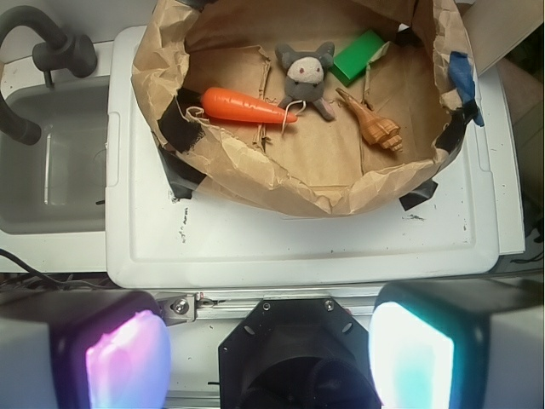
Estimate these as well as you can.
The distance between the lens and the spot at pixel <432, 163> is 16.5 centimetres.
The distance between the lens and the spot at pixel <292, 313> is 26.5 centimetres.
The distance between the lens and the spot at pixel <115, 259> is 28.5 centimetres.
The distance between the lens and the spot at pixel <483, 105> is 29.0 centimetres.
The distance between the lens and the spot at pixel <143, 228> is 28.7 centimetres.
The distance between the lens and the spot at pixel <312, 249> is 27.9 centimetres.
